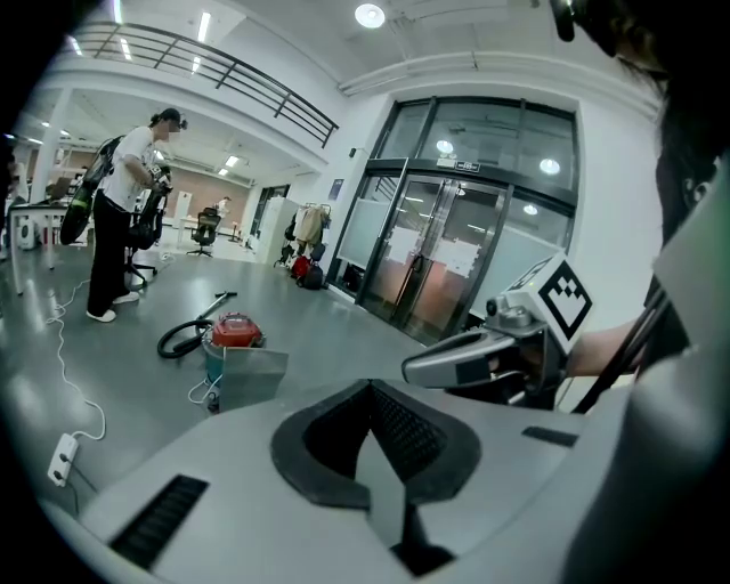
Of the vacuum cleaner at pixel (235, 332) and pixel (340, 191), the one farther from the camera is pixel (340, 191).
The vacuum cleaner at pixel (235, 332) and pixel (415, 349) are 2.07 meters apart.
The depth offset of pixel (243, 183) relative to pixel (415, 349) is 3.30 meters.
Pixel (410, 290) is at a depth of 2.59 meters.
Along the camera's viewing axis, pixel (439, 225) is 2.33 meters out.
The depth at pixel (323, 243) is 2.94 meters.
